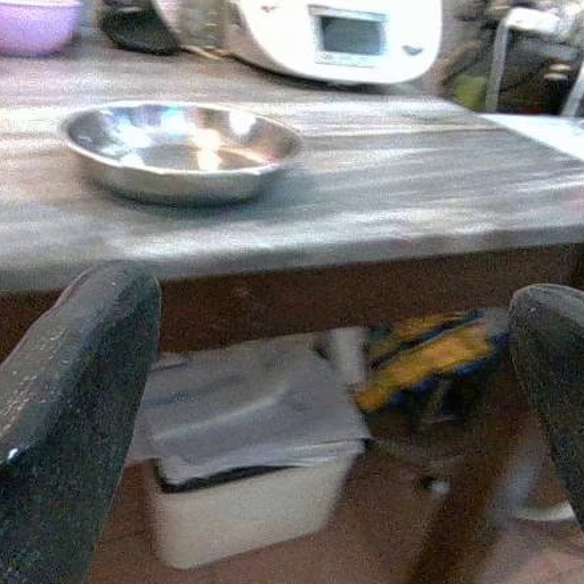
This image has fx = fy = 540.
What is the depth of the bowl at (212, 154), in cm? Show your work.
Real span ≈ 13.9 cm
Edges: (72, 149), (292, 157)
Span in the image = √((292 - 72)² + (157 - 149)²) = 220 px
Distance from the camera = focal length · real span / span in the image = 540 · 13.9 / 220 = 34.1 cm
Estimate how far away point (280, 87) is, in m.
0.669
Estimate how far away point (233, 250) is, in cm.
29.1
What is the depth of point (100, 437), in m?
0.074
